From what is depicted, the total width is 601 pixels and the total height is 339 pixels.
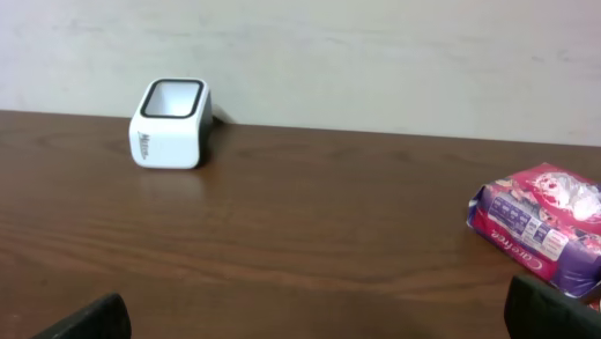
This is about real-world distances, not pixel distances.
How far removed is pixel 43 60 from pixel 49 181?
257 millimetres

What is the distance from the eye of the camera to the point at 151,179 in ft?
1.524

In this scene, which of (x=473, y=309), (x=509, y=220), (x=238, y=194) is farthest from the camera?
(x=238, y=194)

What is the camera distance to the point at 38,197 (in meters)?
0.425

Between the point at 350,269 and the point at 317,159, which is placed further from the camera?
the point at 317,159

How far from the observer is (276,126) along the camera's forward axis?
612mm

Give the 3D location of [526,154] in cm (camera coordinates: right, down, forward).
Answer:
(33.6, -2.2, 54.9)

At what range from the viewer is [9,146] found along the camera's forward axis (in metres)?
0.535

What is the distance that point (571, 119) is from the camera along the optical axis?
0.555 metres

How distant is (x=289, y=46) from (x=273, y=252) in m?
0.321

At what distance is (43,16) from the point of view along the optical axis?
57.0cm

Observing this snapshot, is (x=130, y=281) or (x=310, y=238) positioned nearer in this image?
(x=130, y=281)

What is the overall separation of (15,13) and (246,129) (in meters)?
0.383

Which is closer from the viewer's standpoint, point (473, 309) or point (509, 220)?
point (473, 309)

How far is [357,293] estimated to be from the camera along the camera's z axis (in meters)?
0.313

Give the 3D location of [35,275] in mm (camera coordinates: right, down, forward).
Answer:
(-230, 92, 323)

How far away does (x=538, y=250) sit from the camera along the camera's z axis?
0.314 m

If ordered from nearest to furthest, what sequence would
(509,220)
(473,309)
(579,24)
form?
(473,309) < (509,220) < (579,24)

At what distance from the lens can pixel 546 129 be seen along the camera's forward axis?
1.856 feet

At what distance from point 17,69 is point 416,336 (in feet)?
2.304

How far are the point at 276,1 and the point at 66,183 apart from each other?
1.174ft

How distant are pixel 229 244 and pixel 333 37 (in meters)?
0.331

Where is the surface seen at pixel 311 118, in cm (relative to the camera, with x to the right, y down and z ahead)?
(1.8, -8.0, 59.6)
